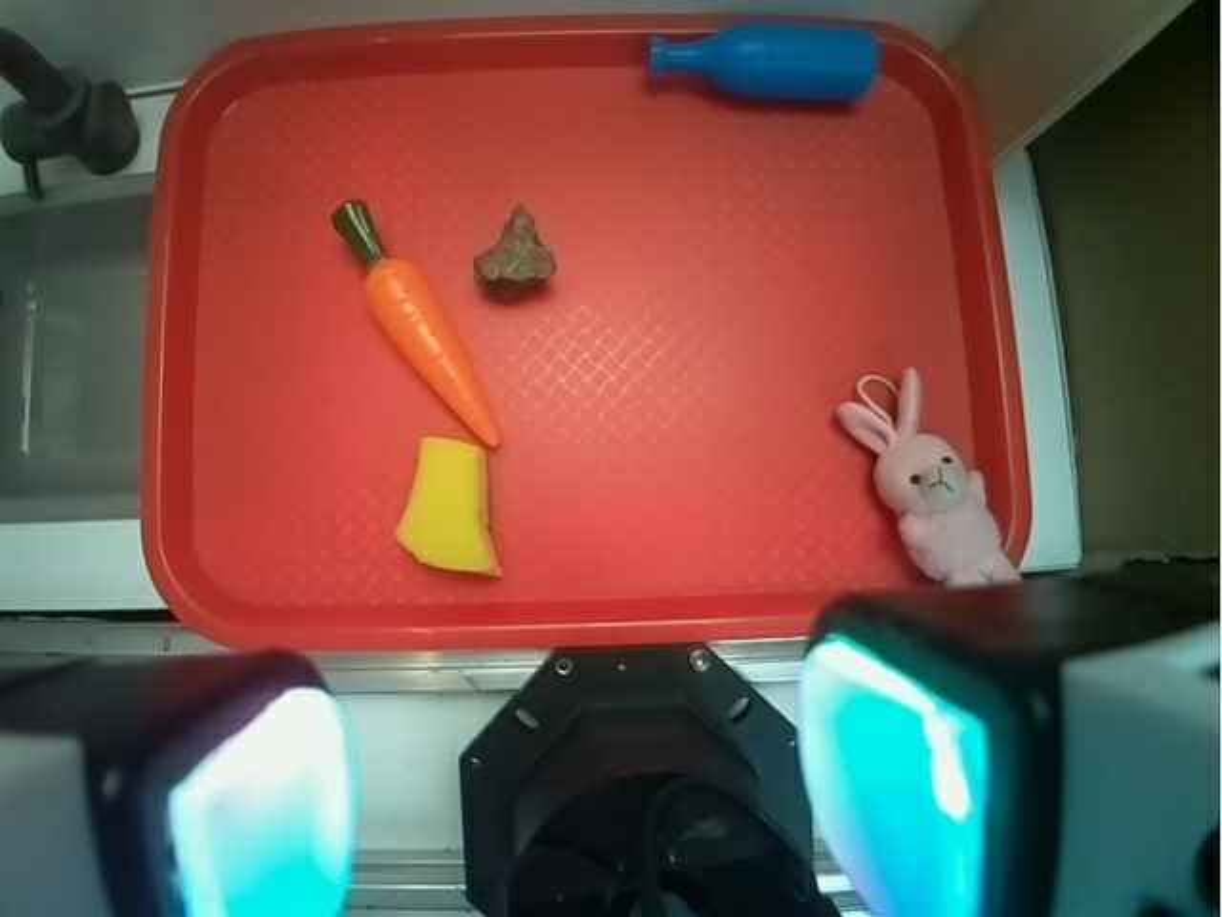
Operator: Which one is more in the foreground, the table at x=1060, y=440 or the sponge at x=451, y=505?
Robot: The sponge
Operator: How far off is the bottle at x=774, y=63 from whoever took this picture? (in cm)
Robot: 29.3 centimeters
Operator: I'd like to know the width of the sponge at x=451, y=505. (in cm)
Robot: 3.4 centimeters
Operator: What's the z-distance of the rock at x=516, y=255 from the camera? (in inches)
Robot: 10.7 inches
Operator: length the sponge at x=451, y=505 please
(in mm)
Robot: 55 millimeters
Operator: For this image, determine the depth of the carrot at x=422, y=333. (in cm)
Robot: 27.8 centimeters
